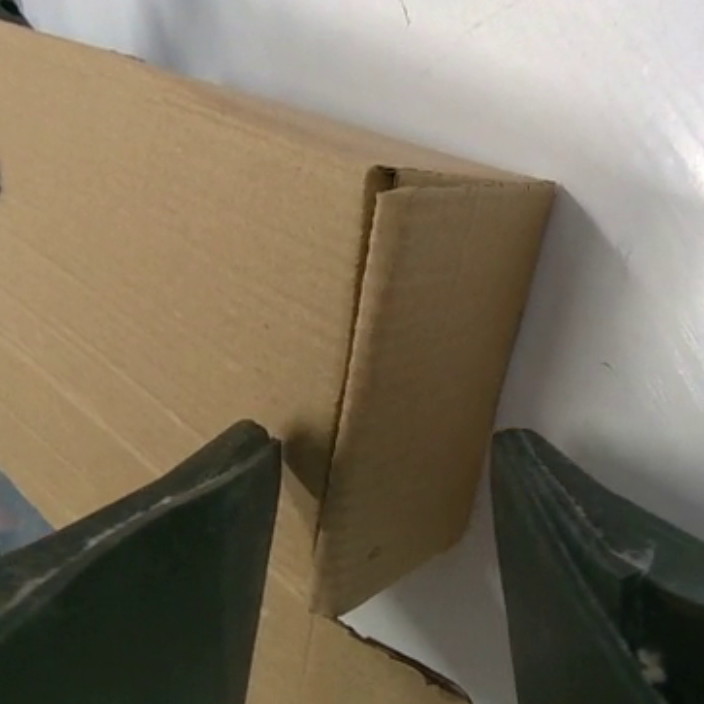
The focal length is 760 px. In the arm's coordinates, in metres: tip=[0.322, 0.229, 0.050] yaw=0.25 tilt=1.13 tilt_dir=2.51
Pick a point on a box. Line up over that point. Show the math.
Box: at (167, 253)
Spot straight below the gripper: (381, 438)
Offset right in the image ~ -0.050 m
Offset up in the image ~ 0.036 m
Image right, in the arm's axes = (cos(yaw), sin(yaw)) = (cos(0.25), sin(0.25)) = (0.969, 0.247)
Image up, in the arm's axes = (-sin(yaw), cos(yaw)) = (-0.247, 0.969)
Move = offset right * image right + offset up * image up = -0.050 * (0.969, 0.247) + 0.036 * (-0.247, 0.969) = (-0.057, 0.023) m
Target = tip + move = (0.322, 0.229) + (-0.057, 0.023) = (0.265, 0.252) m
Length of the move = sqrt((-0.057)**2 + 0.023**2) = 0.061 m
Lined up before the move (within 0.02 m)? 0.061 >= 0.02, so no
